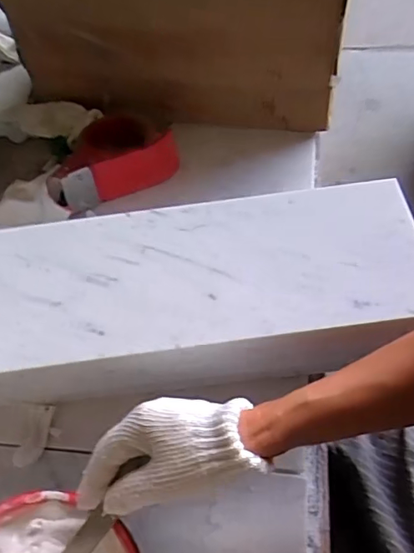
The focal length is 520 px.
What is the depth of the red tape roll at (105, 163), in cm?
65.5
